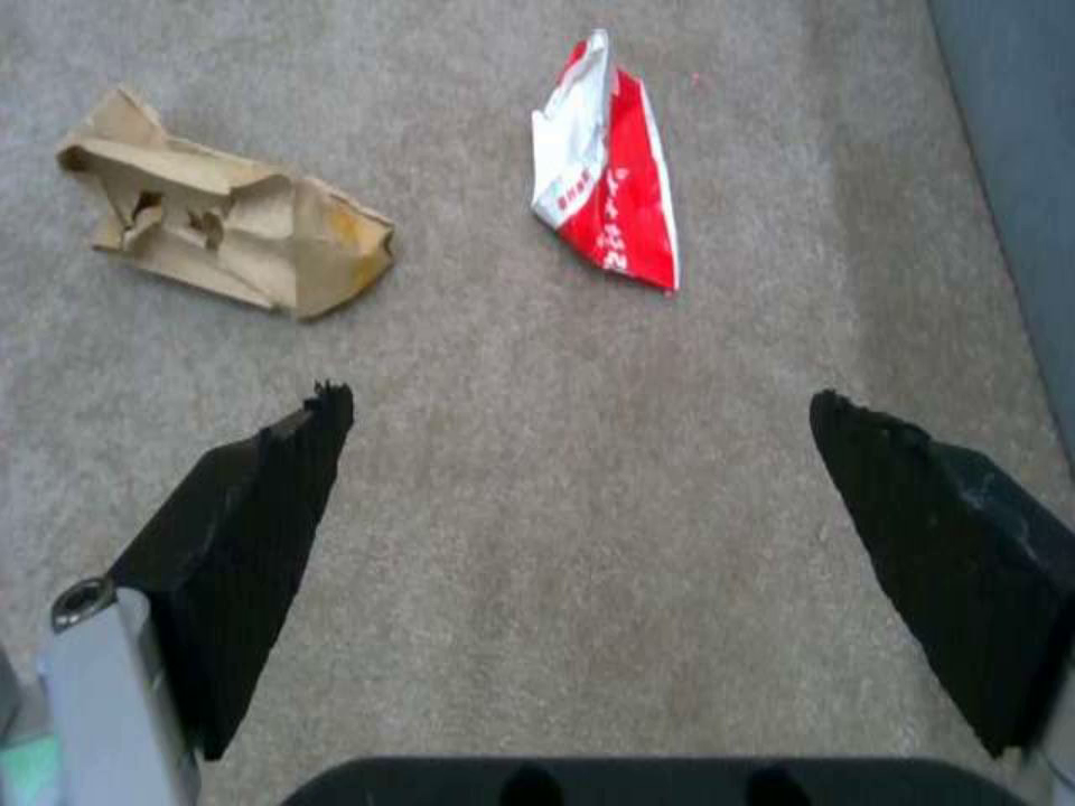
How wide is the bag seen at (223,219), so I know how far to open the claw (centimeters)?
7.8
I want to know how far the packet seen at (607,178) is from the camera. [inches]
14.2
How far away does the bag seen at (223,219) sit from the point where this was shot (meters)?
0.312
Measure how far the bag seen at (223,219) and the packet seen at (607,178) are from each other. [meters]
0.235
